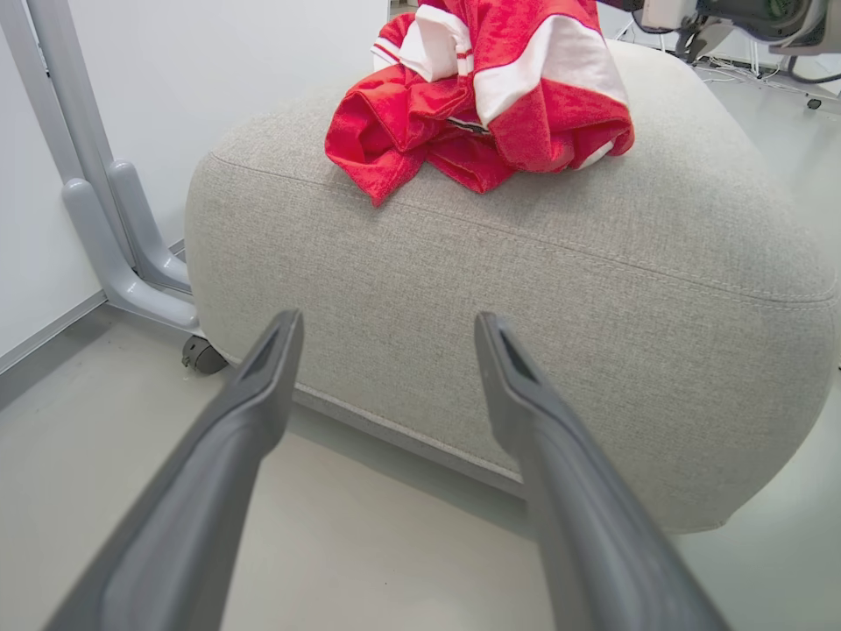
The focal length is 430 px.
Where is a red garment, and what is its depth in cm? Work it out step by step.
Pixel: (491, 99)
Edges: (336, 111), (618, 75)
Span in the image = √((618 - 336)² + (111 - 75)²) = 284 px
True span ≈ 17.5 cm
Distance from the camera = focal length × true span / span in the image = 430 × 17.5 / 284 = 26.5 cm
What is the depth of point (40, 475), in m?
0.447
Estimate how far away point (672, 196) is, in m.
0.288
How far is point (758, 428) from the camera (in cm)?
26.4
